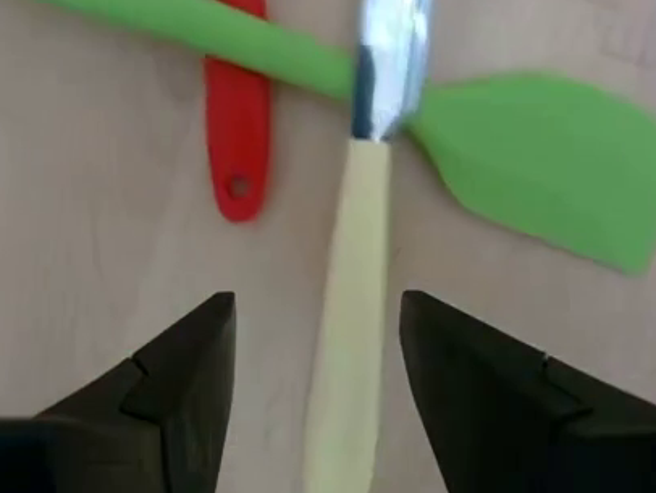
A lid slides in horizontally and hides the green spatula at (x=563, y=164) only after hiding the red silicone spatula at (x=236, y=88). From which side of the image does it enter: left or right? left
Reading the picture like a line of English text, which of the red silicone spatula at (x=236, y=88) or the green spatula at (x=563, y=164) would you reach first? the red silicone spatula
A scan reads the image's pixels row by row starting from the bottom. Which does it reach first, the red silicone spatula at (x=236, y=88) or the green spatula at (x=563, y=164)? the green spatula
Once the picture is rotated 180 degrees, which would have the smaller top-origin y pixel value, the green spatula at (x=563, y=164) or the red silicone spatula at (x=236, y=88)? the green spatula
